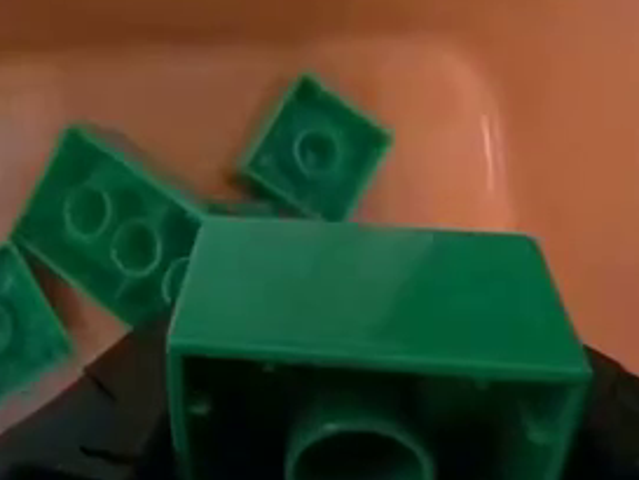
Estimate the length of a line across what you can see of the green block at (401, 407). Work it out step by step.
Actual size: about 3.5 cm
Edge pixels: (169, 407), (583, 407)
Size in the image = 583 - 169 = 414 px
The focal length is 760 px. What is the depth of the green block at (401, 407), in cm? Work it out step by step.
Distance = focal length * actual size / size in the image = 760 * 3.5 / 414 = 6.4 cm
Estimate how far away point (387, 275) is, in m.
0.073
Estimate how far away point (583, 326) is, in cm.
21.5
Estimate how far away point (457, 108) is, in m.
0.234
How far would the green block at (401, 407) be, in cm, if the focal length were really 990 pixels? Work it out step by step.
Distance = focal length * actual size / size in the image = 990 * 3.5 / 414 = 8.4 cm
